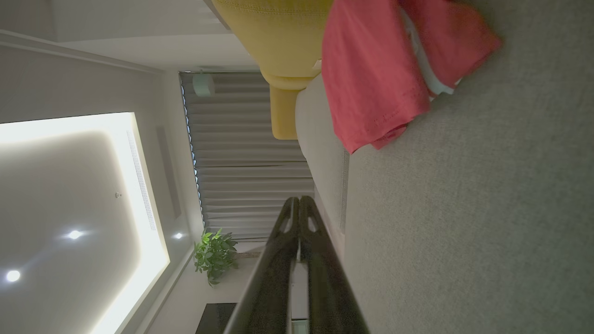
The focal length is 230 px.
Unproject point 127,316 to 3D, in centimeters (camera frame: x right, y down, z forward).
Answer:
(-200.7, 155.1, 261.0)

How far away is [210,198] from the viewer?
421.6 centimetres

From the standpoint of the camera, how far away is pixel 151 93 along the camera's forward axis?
3250 millimetres

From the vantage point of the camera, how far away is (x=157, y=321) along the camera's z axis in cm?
288.1

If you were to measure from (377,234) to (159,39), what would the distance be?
214.0 centimetres

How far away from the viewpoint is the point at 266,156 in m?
3.976

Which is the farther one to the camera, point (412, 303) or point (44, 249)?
point (44, 249)

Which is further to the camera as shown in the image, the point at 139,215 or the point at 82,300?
the point at 139,215

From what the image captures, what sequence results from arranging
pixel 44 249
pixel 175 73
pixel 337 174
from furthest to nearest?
1. pixel 175 73
2. pixel 44 249
3. pixel 337 174

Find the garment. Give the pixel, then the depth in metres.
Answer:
[371,79], 0.198 metres

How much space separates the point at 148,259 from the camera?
3.225 m

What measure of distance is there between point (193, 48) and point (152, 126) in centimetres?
174.7

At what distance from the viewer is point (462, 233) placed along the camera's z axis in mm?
149

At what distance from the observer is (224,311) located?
9.436ft

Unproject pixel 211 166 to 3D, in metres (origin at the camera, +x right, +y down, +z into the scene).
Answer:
(-1.502, -0.324, 4.008)

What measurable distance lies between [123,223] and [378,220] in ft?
11.303

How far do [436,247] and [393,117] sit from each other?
4.37 inches

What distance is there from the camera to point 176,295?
10.785 ft
